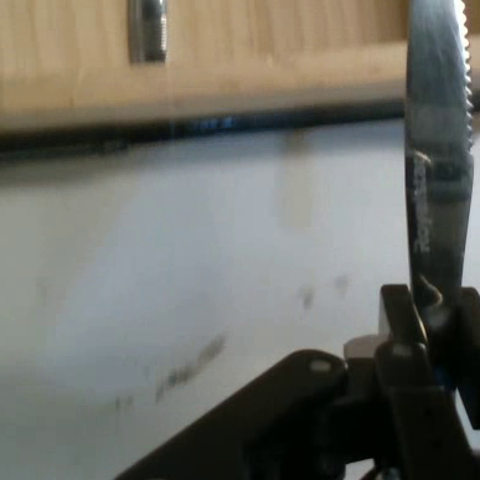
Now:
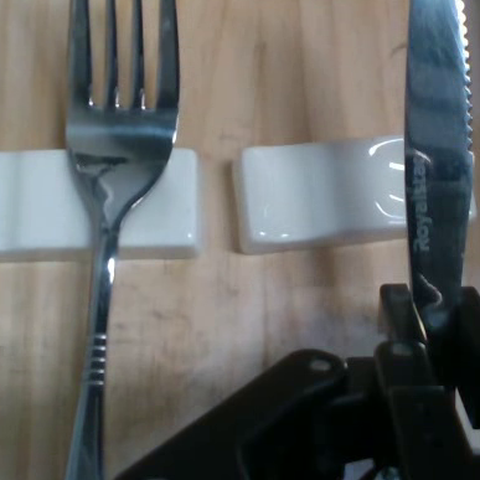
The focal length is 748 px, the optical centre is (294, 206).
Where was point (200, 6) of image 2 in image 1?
out of view
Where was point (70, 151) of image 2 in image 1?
out of view
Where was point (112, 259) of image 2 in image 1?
out of view
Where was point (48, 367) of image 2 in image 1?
out of view
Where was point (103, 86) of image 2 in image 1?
out of view
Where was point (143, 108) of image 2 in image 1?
out of view
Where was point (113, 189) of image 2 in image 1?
out of view
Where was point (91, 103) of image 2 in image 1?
out of view
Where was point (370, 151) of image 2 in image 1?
out of view
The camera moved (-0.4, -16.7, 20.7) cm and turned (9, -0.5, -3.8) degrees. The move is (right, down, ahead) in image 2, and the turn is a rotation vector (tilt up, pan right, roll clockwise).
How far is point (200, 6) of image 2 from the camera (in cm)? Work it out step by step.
Match in image 1: out of view, so can't triangulate
Depth ≈ 26.2 cm
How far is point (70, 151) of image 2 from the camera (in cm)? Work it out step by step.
Match in image 1: out of view, so can't triangulate
Depth ≈ 22.3 cm
